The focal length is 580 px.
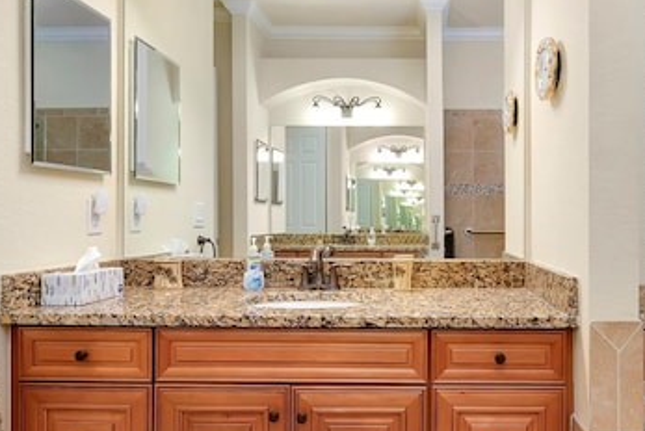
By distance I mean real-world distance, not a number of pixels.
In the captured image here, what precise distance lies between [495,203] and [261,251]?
969 mm

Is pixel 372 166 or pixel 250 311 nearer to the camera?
pixel 250 311

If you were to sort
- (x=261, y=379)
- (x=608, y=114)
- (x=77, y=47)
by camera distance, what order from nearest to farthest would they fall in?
1. (x=608, y=114)
2. (x=261, y=379)
3. (x=77, y=47)

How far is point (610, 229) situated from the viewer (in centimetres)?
136

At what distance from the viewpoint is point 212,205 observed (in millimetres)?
2495

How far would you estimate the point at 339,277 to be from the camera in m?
2.28

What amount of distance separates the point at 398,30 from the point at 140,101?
1077mm

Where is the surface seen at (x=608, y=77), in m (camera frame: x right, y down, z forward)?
(0.71, -0.35, 1.35)

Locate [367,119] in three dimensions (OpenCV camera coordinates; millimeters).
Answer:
(195, -395, 2407)

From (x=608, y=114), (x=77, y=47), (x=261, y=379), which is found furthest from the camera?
(x=77, y=47)

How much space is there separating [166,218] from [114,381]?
0.84 metres

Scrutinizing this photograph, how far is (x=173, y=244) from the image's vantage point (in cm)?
247

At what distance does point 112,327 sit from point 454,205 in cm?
129

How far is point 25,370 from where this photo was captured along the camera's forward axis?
185cm

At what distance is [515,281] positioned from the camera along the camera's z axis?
215 cm

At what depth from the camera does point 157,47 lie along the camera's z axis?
2.51 meters

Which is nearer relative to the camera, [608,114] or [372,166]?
[608,114]

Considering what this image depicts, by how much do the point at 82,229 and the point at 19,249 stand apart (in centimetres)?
34

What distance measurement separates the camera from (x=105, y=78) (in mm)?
2342

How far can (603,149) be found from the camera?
1358 mm

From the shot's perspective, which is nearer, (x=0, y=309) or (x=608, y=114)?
(x=608, y=114)

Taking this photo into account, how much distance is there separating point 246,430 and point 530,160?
135 cm

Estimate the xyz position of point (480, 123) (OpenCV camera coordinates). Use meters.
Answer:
(0.65, -0.38, 2.30)
